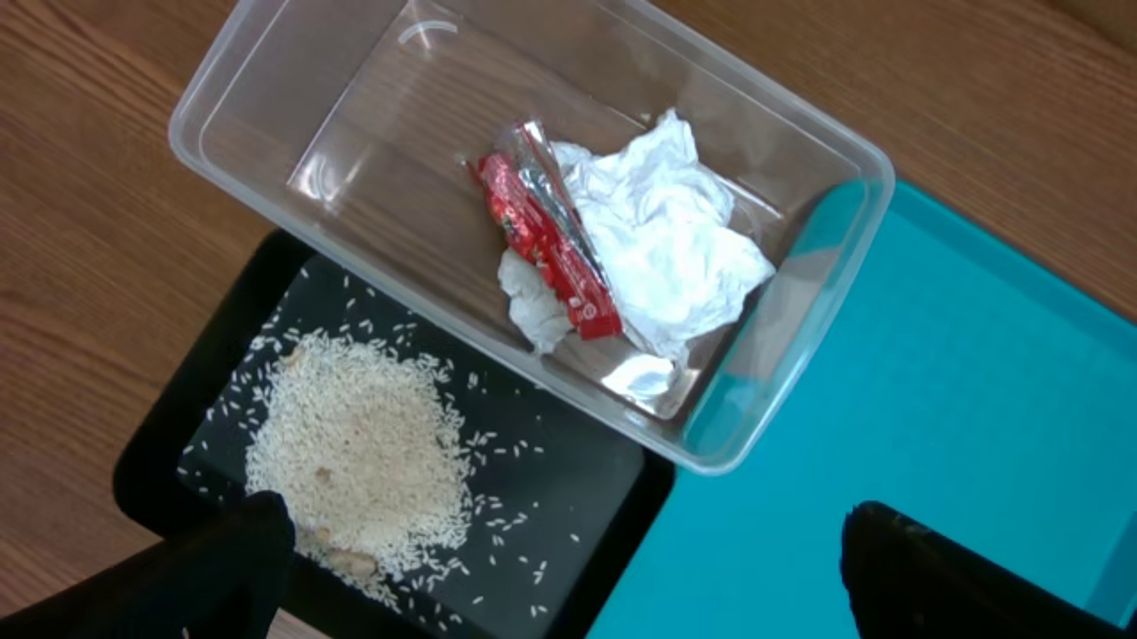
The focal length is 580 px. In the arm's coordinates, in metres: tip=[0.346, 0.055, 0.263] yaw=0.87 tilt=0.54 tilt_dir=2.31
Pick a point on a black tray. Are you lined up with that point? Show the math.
Black tray: at (597, 481)
Going straight down, the gripper lands at: (536, 408)
Offset right in the image ≈ 0.039 m
Offset up in the image ≈ -0.046 m
Image right, in the arm's axes = (cos(yaw), sin(yaw)) = (cos(0.87), sin(0.87)) = (0.645, 0.764)
Image up, in the arm's axes = (-sin(yaw), cos(yaw)) = (-0.764, 0.645)
Move = offset right × image right + offset up × image up = 0.039 × (0.645, 0.764) + (-0.046) × (-0.764, 0.645) = (0.060, 0.000) m
New position = tip + move = (0.346, 0.055) + (0.060, 0.000) = (0.406, 0.055) m
Length of the move = √(0.060² + 0.000²) = 0.060 m
Lined up (within 0.02 m)? 0.060 ≥ 0.02, so no
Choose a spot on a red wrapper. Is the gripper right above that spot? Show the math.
Red wrapper: at (516, 171)
Going straight down, the gripper lands at: (536, 408)
Offset right in the image ≈ -0.015 m
Offset up in the image ≈ 0.135 m
Image right, in the arm's axes = (cos(yaw), sin(yaw)) = (cos(0.87), sin(0.87)) = (0.645, 0.764)
Image up, in the arm's axes = (-sin(yaw), cos(yaw)) = (-0.764, 0.645)
Move = offset right × image right + offset up × image up = -0.015 × (0.645, 0.764) + 0.135 × (-0.764, 0.645) = (-0.113, 0.076) m
New position = tip + move = (0.346, 0.055) + (-0.113, 0.076) = (0.233, 0.131) m
Length of the move = √((-0.113)² + 0.076²) = 0.136 m
Lined up (within 0.02 m)? 0.136 ≥ 0.02, so no
